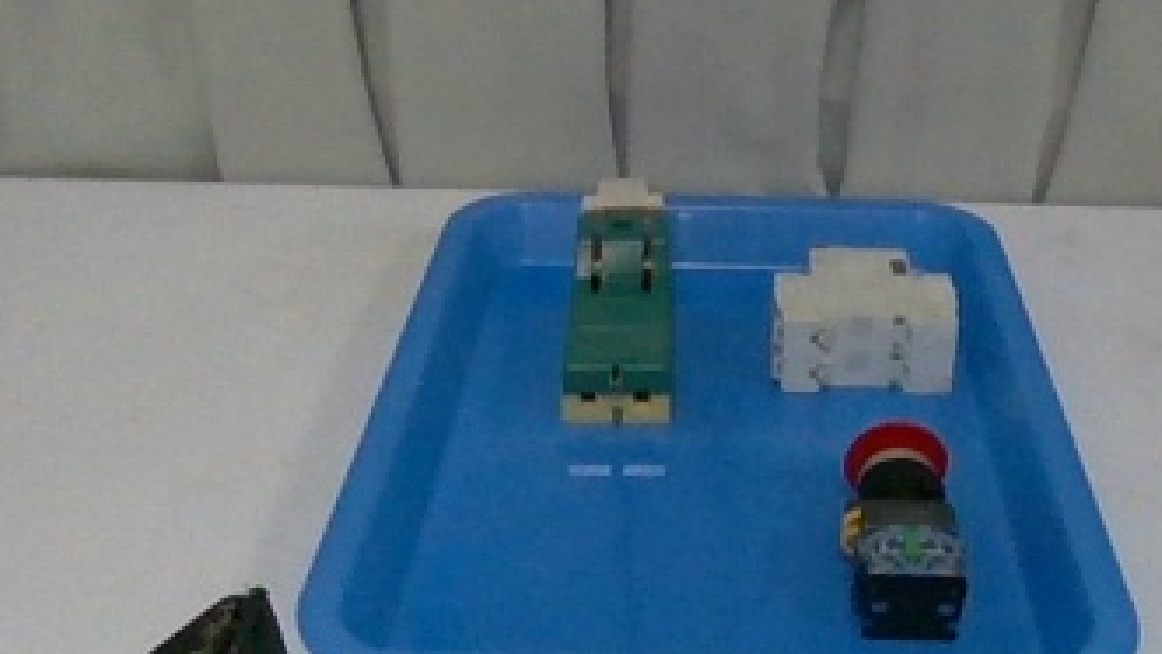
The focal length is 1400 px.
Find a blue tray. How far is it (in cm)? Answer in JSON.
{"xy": [512, 554], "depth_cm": 50.7}
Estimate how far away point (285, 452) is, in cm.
55.8
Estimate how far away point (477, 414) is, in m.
0.58
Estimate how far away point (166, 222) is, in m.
0.72
